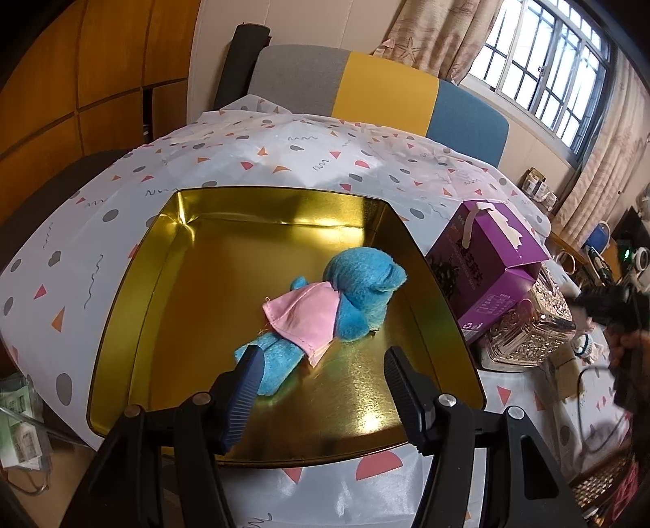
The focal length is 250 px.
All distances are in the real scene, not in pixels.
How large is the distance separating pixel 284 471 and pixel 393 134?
0.99 meters

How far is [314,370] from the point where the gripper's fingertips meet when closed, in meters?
0.08

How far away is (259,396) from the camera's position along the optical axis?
0.572 feet

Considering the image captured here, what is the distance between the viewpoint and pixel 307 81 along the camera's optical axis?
2.410 ft

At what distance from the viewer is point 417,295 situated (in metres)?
0.25

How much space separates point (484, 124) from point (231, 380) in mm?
1197

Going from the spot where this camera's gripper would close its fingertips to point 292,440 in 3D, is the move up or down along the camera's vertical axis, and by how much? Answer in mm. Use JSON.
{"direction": "down", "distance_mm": 78}

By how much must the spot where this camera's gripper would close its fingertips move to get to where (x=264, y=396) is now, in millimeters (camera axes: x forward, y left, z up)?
(45, 44, -51)

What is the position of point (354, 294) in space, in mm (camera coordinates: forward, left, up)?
(185, -24, -7)

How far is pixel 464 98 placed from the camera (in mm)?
688

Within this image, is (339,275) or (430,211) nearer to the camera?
(339,275)

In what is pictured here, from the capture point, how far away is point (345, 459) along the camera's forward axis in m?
0.11

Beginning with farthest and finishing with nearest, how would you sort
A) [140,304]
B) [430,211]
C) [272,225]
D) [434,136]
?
[434,136] → [430,211] → [272,225] → [140,304]

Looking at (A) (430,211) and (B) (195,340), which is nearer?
(B) (195,340)

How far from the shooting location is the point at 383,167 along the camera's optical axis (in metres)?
0.56

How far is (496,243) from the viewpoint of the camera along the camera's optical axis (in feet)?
0.57

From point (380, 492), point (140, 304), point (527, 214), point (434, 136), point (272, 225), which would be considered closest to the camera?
point (380, 492)

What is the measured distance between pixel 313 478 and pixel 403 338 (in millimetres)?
154

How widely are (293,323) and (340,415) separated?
0.08 metres

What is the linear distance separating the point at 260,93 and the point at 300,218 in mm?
858

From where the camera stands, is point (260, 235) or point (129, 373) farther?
point (260, 235)

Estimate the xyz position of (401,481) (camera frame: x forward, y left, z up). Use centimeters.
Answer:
(14.4, -6.2, -15.5)

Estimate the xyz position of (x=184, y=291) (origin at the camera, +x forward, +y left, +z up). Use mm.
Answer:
(224, 138, -7)

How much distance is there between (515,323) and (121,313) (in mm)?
354

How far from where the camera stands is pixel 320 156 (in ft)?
1.57

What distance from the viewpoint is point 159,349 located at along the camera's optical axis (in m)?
0.18

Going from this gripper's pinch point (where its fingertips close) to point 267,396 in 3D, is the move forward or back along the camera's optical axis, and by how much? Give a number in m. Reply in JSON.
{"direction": "forward", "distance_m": 0.045}
